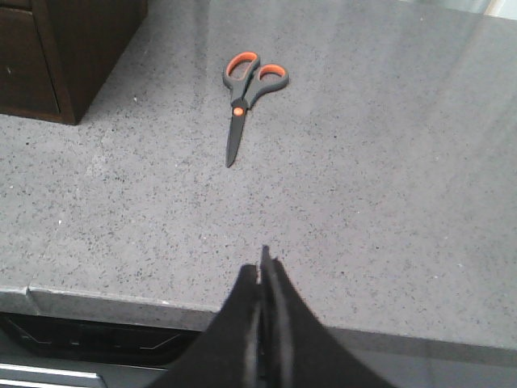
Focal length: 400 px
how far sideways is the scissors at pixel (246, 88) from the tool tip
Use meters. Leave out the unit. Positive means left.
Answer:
+0.017
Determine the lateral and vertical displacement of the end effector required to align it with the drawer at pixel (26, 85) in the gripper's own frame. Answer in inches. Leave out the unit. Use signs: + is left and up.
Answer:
(+8.3, +1.1)
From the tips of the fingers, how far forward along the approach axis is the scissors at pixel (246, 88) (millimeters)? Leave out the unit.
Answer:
380
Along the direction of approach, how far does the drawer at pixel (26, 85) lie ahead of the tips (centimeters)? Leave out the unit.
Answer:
26.7
